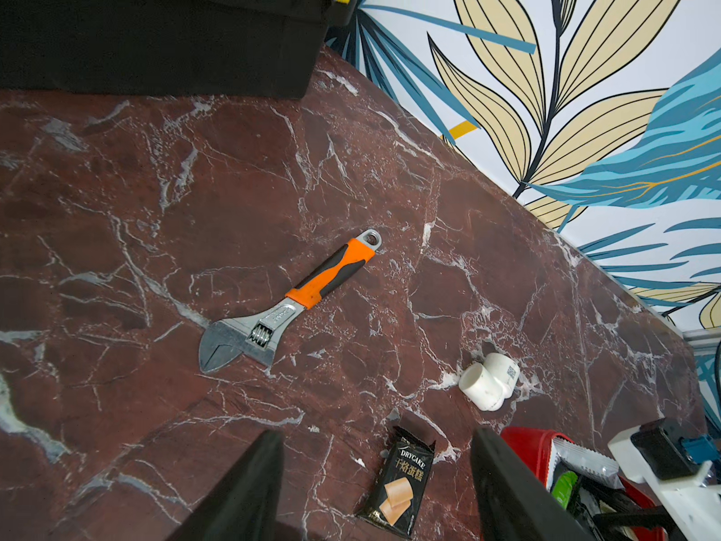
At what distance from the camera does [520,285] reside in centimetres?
42.5

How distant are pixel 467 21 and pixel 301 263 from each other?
33.2 cm

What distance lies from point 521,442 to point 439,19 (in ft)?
1.51

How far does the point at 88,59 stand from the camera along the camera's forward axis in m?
0.24

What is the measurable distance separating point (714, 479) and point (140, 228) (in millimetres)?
511

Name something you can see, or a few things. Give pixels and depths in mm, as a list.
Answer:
- white pipe fitting [490,382]: 307 mm
- table [132,210]: 256 mm
- wrench [290,300]: 273 mm

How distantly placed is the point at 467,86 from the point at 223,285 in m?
0.39

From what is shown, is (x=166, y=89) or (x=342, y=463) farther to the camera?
(x=166, y=89)

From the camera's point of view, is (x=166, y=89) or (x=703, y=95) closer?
(x=166, y=89)

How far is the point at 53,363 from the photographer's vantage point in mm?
210

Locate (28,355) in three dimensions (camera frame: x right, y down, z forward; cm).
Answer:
(-21.3, 5.1, 20.6)

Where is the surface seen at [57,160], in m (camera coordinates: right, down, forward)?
(-0.233, -0.079, 0.246)

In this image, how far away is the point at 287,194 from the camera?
31.7cm

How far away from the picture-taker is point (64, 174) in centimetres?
24.5

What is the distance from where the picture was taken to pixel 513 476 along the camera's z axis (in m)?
0.07

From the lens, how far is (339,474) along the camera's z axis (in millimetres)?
256

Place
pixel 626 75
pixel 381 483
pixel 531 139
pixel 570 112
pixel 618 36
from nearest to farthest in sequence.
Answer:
pixel 381 483
pixel 618 36
pixel 626 75
pixel 570 112
pixel 531 139

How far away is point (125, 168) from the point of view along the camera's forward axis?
0.26m
